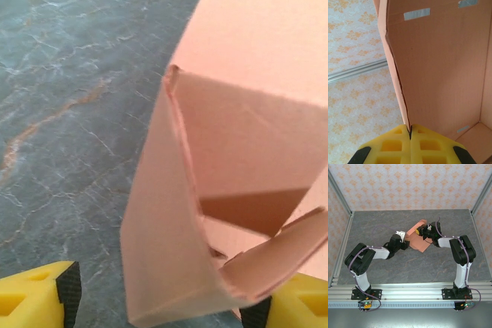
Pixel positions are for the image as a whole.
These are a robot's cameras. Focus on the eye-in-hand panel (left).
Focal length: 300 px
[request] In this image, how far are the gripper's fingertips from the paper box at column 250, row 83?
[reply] ~6.6 cm
